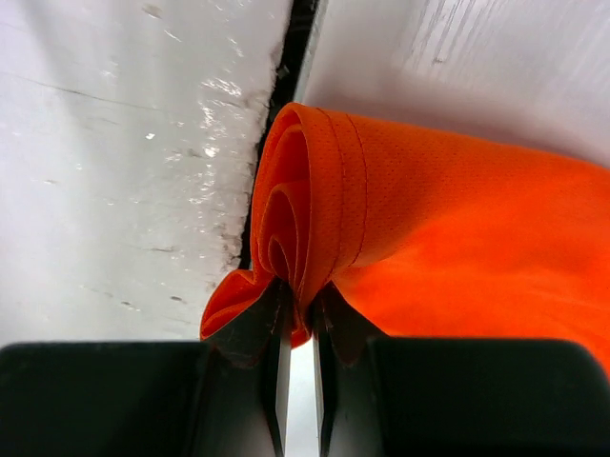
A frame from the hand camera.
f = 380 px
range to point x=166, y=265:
20.8 cm
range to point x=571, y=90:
12.5 cm
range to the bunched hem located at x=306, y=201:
11.0 cm
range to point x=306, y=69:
13.2 cm
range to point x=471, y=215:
13.0 cm
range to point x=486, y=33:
11.7 cm
